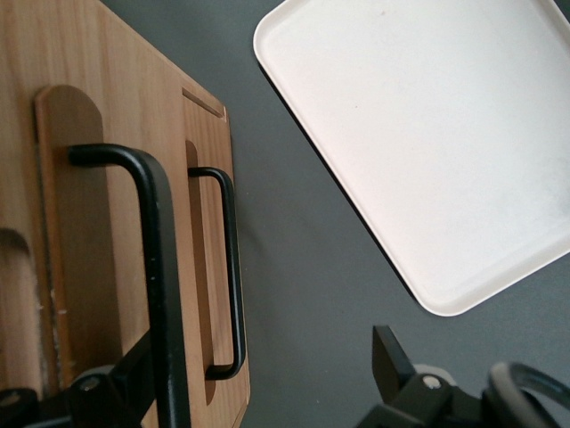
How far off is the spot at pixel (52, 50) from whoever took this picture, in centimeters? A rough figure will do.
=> 13
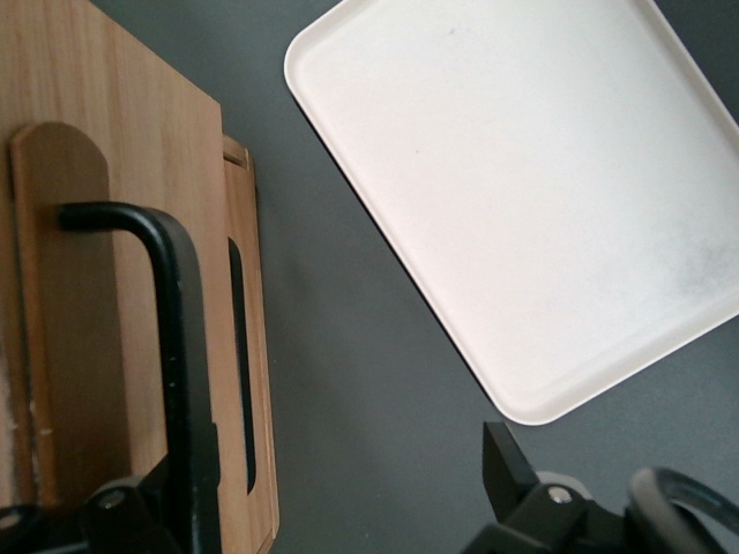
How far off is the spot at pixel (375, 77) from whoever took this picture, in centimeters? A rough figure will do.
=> 37
